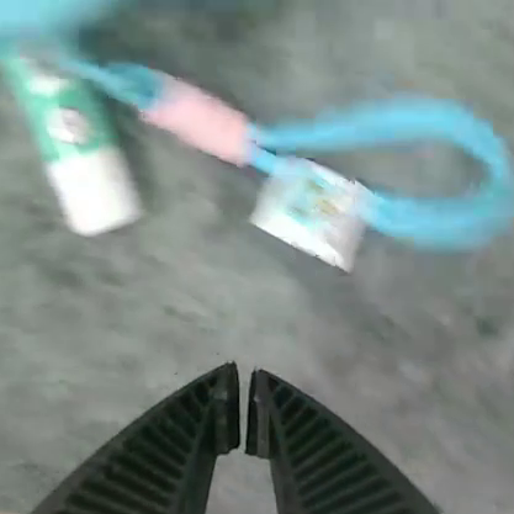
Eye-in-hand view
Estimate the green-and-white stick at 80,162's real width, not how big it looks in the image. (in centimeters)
2.2 centimeters
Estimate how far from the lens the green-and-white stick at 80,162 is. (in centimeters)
15.6 centimeters
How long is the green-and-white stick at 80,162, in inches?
2.1 inches
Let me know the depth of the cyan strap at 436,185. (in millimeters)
189 millimeters
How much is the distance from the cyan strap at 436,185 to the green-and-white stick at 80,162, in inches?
4.5 inches
